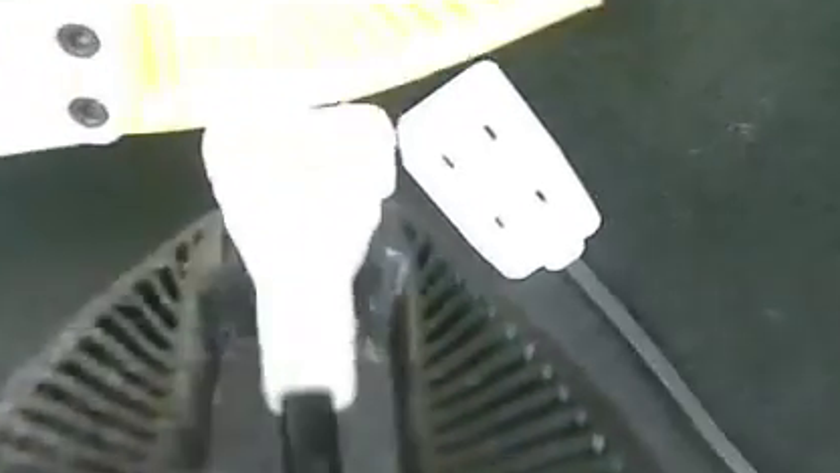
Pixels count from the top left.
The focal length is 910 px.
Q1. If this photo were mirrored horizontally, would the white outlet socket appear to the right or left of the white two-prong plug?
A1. left

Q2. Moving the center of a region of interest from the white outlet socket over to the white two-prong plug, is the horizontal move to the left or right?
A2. left

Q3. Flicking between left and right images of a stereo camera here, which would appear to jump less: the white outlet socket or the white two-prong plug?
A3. the white outlet socket

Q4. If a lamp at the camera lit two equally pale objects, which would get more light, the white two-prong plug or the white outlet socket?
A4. the white two-prong plug

